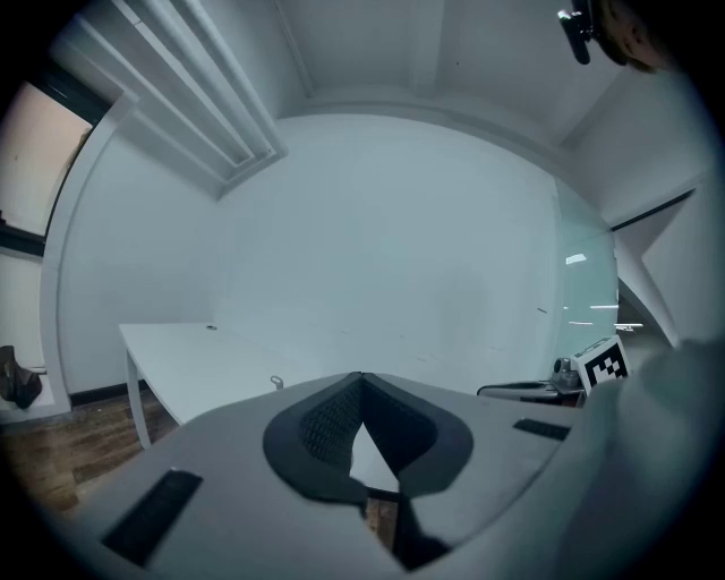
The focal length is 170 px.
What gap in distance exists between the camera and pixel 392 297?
0.81 meters

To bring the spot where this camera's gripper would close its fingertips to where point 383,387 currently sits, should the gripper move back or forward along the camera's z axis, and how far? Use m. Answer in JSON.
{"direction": "back", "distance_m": 0.021}

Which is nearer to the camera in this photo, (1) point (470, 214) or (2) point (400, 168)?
(1) point (470, 214)

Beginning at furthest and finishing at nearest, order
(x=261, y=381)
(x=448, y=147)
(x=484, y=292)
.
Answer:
(x=448, y=147)
(x=484, y=292)
(x=261, y=381)

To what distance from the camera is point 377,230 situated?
33.77 inches

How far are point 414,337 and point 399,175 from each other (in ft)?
2.97

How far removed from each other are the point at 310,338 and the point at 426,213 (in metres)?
0.89

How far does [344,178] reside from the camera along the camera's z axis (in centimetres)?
91.6

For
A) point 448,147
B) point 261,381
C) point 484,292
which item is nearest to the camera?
point 261,381

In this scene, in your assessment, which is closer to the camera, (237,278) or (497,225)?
(497,225)

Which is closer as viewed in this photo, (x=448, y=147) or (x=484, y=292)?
(x=484, y=292)

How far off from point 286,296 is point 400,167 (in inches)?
39.48

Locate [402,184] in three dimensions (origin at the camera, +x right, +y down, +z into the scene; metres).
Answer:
(0.224, -0.603, 0.873)

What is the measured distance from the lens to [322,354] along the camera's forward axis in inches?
32.37

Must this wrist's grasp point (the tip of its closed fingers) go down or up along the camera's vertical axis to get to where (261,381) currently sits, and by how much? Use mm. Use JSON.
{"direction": "down", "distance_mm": 310}

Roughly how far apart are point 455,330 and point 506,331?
0.30 metres

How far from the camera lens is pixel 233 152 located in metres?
0.98

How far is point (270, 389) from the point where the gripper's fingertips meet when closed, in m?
0.65

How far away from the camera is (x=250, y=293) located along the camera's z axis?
0.90m

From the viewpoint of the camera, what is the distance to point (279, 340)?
2.802 ft

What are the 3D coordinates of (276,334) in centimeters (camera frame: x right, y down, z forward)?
(-47.0, 24.7, 85.9)

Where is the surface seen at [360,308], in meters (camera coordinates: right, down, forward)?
(-0.013, 0.093, 0.825)

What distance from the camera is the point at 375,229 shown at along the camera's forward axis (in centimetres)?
85.9

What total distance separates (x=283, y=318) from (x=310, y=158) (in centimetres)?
106.0

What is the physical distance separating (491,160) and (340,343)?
1510 mm

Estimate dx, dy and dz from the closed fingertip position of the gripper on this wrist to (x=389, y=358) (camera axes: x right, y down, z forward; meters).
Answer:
(0.116, 0.280, 0.676)

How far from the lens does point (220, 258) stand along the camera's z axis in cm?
95.9
